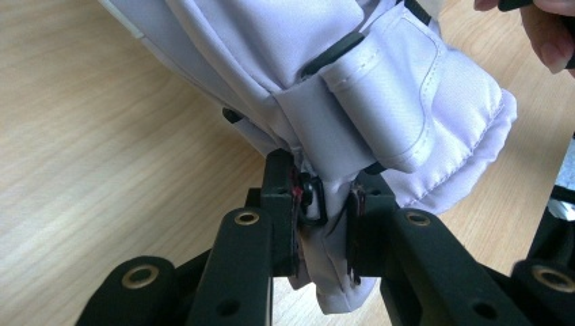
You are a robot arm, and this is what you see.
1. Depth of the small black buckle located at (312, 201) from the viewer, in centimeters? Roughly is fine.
9 cm
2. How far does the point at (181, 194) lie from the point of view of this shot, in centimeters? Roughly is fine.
16 cm
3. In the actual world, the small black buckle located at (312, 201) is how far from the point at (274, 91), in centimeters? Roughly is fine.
3 cm
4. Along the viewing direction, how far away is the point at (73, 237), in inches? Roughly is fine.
5 in
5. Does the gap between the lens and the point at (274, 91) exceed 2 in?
yep
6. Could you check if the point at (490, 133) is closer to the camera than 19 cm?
yep
